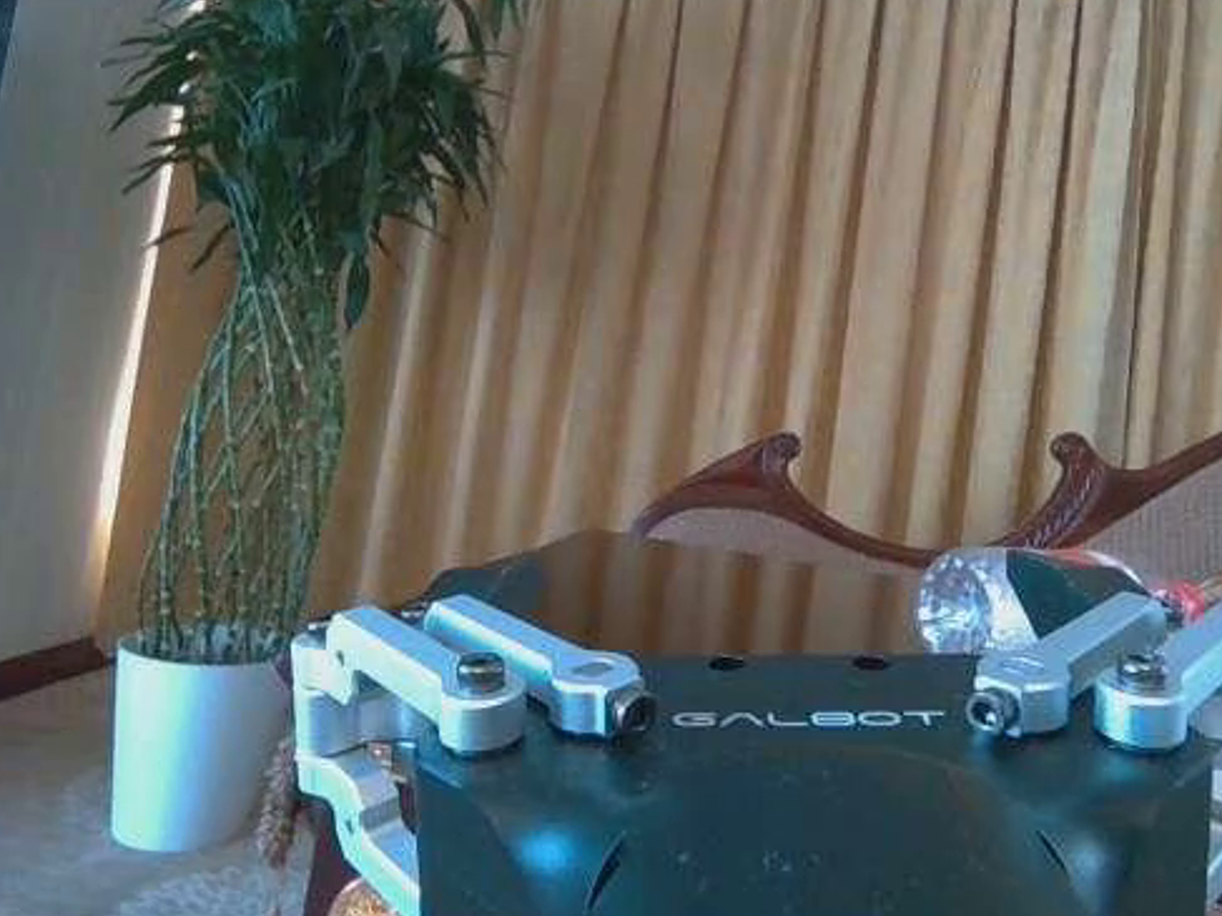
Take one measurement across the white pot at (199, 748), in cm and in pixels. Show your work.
True span ≈ 33.3 cm
Edges: (195, 847), (204, 666)
Span in the image = √((204 − 195)² + (847 − 666)²) = 181 px
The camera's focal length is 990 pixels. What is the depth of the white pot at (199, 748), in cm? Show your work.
Depth = focal length × true span / span in the image = 990 × 33.3 / 181 = 182.1 cm
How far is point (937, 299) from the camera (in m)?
2.46
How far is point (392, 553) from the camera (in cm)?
250.7
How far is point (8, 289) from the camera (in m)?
2.22
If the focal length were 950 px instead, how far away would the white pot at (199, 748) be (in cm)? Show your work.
Depth = focal length × true span / span in the image = 950 × 33.3 / 181 = 174.8 cm
